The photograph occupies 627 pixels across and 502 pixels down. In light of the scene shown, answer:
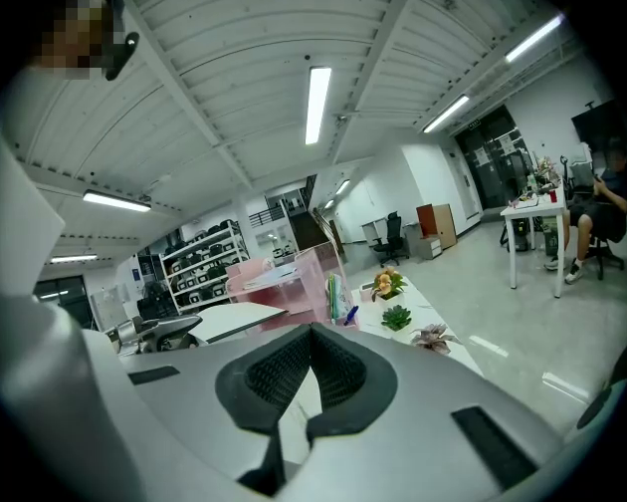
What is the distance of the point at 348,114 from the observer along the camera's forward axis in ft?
5.642

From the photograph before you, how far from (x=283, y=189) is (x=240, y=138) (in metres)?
3.513

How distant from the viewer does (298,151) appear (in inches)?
107.10

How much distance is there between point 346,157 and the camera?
3447 millimetres

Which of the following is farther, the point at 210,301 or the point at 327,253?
the point at 210,301

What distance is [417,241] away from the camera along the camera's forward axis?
277.7 cm

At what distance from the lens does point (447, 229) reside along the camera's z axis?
2.528 m

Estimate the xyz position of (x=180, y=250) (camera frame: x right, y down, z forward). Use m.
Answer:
(-2.951, -0.003, 2.706)

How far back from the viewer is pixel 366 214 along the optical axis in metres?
4.779

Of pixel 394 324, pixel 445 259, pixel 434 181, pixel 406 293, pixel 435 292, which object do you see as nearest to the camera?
pixel 394 324

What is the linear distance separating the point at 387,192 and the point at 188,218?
5088 mm

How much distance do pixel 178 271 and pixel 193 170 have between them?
2.298 metres

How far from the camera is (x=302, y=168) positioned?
10.700ft

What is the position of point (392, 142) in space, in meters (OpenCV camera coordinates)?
(1.767, -2.413, 2.691)

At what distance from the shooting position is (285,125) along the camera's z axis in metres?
1.798

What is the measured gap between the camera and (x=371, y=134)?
2.683 m

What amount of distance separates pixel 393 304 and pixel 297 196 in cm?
586.0

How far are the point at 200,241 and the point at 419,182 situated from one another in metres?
4.773

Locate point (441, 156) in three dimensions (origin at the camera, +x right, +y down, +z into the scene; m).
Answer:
(3.133, -2.299, 2.638)

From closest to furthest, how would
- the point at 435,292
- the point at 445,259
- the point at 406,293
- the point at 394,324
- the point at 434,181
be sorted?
the point at 394,324 → the point at 406,293 → the point at 435,292 → the point at 445,259 → the point at 434,181

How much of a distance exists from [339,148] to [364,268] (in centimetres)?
268.2

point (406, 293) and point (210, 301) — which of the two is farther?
point (210, 301)
